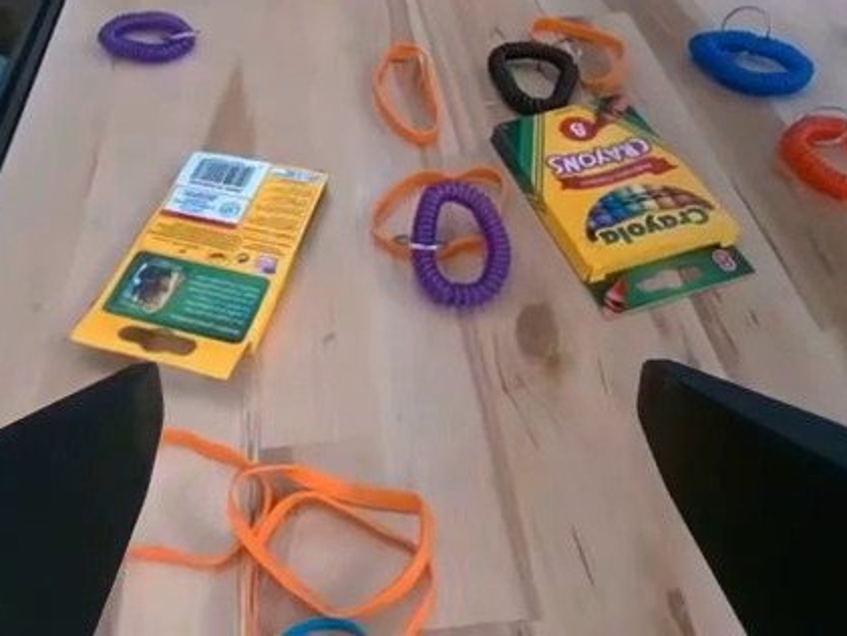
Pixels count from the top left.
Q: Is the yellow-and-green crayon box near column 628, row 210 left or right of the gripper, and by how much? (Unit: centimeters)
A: Right by 10.9 cm
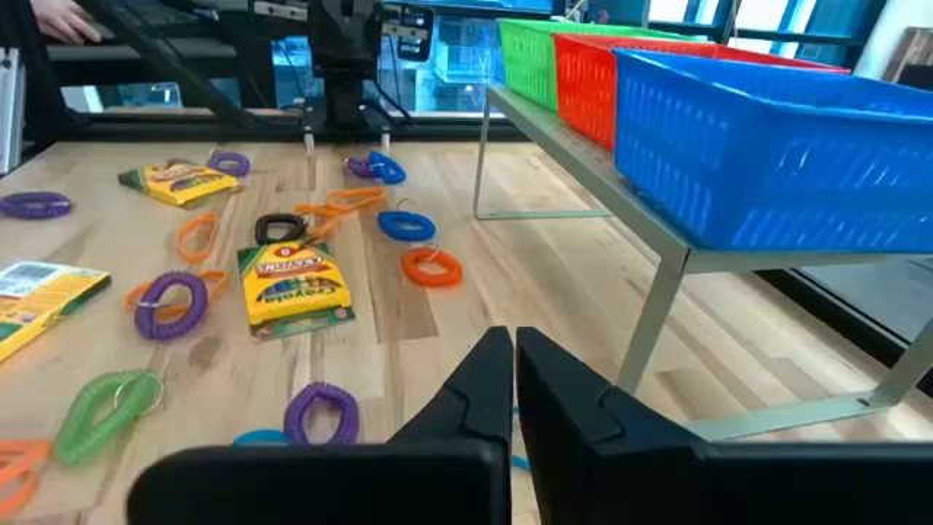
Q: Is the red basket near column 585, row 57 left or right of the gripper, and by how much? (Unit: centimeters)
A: Right by 5.8 cm
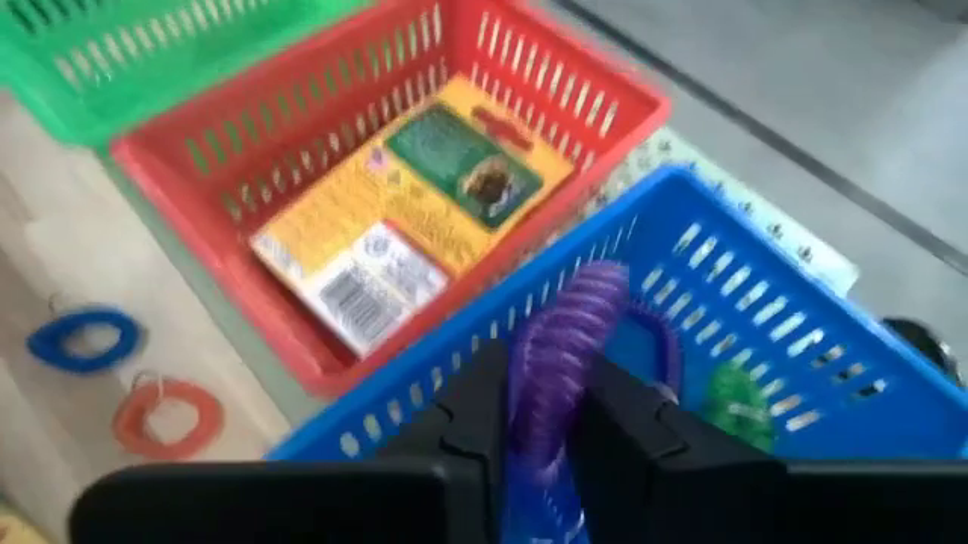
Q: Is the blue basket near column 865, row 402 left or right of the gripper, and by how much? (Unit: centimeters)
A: Right by 9.9 cm
